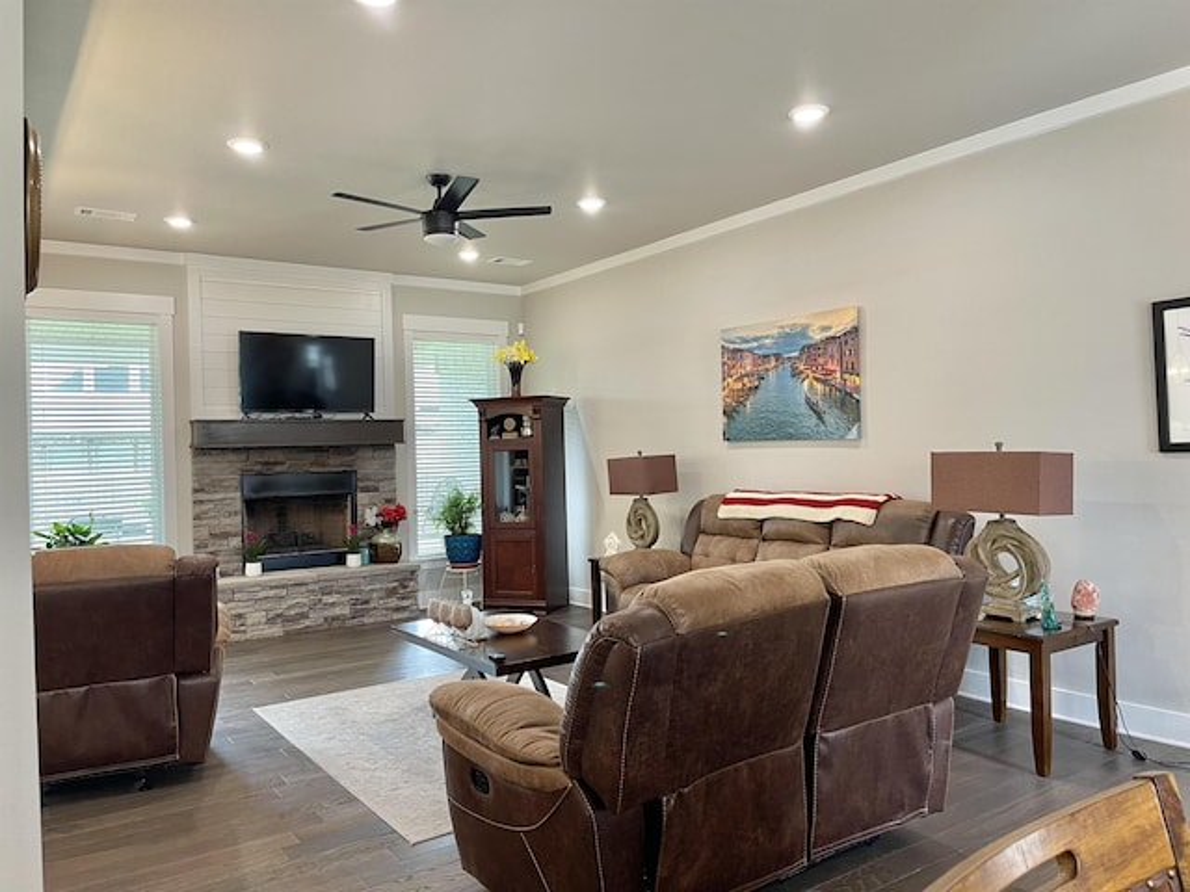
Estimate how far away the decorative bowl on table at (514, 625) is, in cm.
427.3
